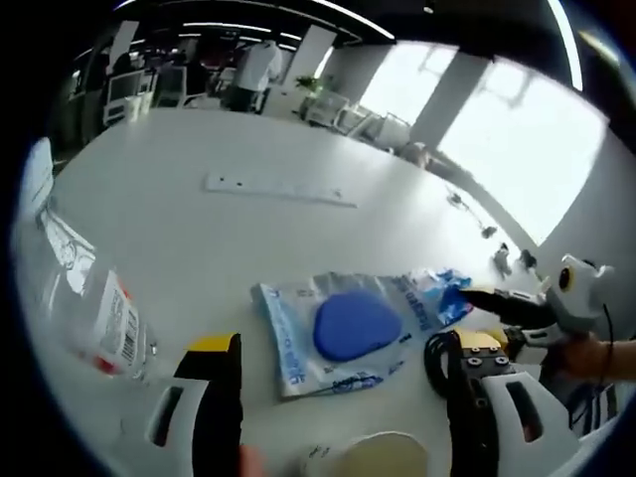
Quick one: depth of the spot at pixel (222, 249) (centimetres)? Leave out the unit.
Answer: 22.0
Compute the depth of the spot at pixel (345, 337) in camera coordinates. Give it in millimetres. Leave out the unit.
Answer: 198
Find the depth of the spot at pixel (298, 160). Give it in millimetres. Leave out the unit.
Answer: 488
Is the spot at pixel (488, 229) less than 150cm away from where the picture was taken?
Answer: Yes.
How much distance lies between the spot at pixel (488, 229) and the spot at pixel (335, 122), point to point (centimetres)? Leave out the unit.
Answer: 271.1
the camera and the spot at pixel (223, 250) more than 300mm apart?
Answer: No.
